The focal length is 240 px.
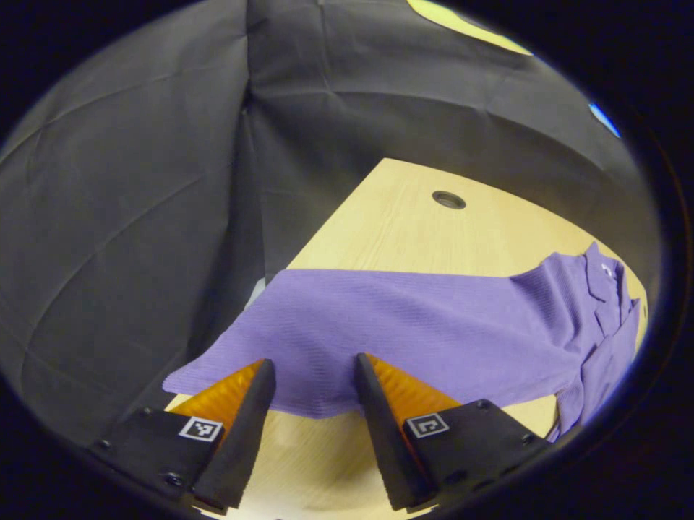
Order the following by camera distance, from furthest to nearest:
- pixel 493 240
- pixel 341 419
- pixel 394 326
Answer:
pixel 493 240
pixel 394 326
pixel 341 419

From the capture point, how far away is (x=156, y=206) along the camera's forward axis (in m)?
0.345

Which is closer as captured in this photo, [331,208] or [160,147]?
[160,147]

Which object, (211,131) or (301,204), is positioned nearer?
(211,131)

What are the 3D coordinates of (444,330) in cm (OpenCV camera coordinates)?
(7.8, 6.0, 16.1)

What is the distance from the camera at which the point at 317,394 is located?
0.392 ft

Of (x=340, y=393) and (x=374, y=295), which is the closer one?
(x=340, y=393)

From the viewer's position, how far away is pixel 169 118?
0.949ft

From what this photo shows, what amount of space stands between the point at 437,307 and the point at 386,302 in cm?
4.4

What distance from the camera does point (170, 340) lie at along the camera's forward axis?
1.365 ft

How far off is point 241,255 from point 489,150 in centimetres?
70.5

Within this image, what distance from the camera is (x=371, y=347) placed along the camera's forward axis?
14.8cm

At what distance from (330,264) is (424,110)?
44.1cm

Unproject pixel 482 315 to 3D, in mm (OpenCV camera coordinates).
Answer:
(122, 53, 175)

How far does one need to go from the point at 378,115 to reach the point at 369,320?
496 millimetres

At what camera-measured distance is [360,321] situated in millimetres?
164

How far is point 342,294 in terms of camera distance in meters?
0.181

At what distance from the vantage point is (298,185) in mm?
622

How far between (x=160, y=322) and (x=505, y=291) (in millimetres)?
635

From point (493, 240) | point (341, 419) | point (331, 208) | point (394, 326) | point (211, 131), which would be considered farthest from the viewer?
point (331, 208)

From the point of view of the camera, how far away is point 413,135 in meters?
0.429

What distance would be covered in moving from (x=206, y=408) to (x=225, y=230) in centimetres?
55.9

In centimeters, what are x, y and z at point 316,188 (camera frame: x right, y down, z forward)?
(-8.1, -22.7, 61.6)
